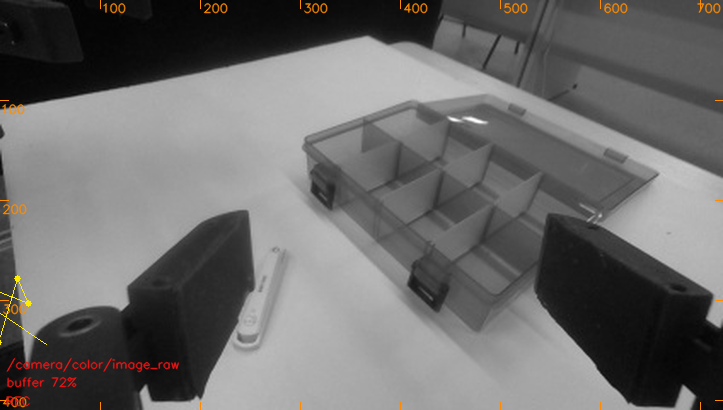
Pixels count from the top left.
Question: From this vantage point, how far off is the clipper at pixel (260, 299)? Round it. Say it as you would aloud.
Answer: twenty-three centimetres

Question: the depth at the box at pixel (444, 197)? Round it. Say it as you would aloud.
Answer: twenty-nine centimetres

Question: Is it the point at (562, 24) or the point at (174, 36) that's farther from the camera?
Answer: the point at (562, 24)

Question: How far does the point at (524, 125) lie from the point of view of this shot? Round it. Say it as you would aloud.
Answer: forty-two centimetres

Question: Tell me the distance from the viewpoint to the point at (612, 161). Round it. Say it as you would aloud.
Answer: thirty-seven centimetres

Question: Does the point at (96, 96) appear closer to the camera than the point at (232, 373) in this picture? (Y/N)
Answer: N

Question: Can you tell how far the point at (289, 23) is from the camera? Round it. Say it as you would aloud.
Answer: ninety-four centimetres

